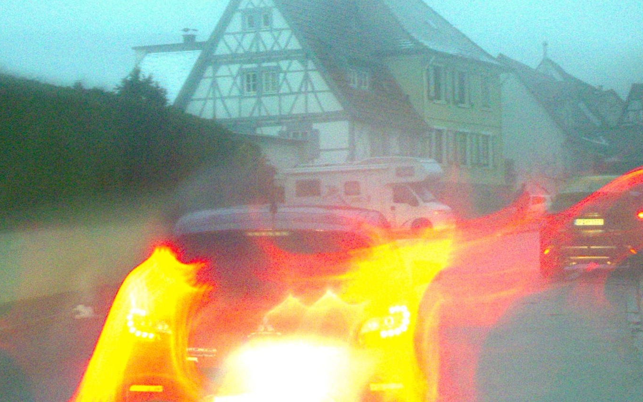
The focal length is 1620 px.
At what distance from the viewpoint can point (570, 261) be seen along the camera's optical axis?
96.7 ft

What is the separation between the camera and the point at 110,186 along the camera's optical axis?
26.2m

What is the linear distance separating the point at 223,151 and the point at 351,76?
32743 millimetres

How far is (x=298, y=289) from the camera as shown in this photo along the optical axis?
25.6ft

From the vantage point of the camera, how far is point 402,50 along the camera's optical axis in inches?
2787

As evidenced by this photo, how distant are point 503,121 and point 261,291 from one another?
70.8 meters

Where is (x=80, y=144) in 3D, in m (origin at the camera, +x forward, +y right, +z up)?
(24.57, -3.65, 0.84)

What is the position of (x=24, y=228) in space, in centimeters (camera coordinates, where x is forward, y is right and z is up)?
(2306, -423, -38)

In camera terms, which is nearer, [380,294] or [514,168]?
[380,294]

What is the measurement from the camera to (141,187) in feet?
90.0

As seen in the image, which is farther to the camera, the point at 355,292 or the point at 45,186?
the point at 45,186

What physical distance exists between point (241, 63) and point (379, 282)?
58.5 m

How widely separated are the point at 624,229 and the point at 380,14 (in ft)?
146

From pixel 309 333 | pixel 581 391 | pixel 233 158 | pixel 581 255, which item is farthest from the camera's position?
pixel 233 158

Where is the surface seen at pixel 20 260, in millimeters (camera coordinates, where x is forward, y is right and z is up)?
(22667, -4209, -823)

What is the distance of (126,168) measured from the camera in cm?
2676

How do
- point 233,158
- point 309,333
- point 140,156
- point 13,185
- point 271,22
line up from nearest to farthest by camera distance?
point 309,333, point 13,185, point 140,156, point 233,158, point 271,22

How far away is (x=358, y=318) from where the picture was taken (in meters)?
7.79

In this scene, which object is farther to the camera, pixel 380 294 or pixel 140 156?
pixel 140 156

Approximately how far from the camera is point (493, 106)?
252 feet

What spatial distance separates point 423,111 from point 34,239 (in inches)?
1869

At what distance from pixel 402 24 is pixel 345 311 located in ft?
211

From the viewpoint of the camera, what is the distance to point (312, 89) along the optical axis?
64.6 m
